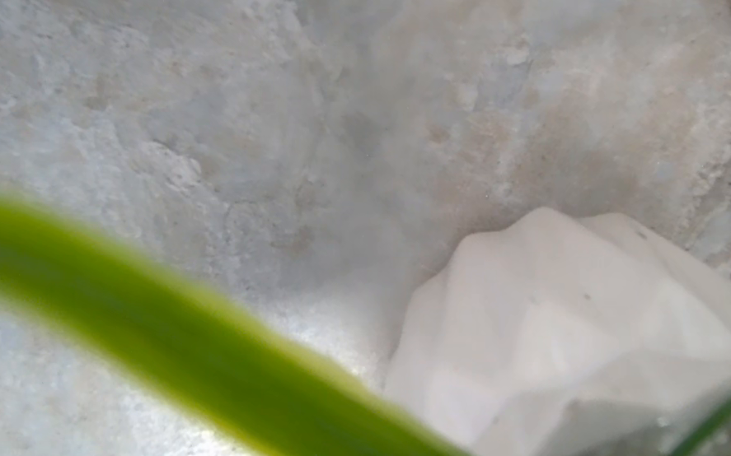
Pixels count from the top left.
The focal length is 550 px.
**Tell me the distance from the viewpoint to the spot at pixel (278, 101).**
About 0.136 metres from the camera.

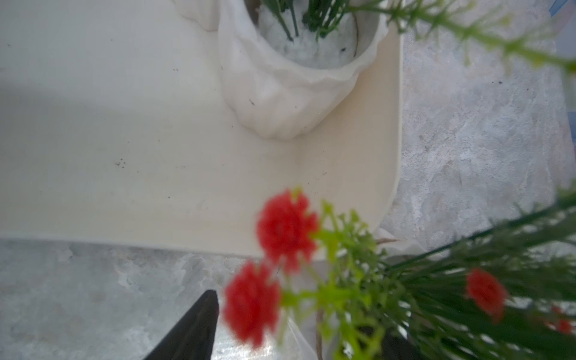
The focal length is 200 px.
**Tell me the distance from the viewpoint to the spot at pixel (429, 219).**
About 0.212 metres from the camera.

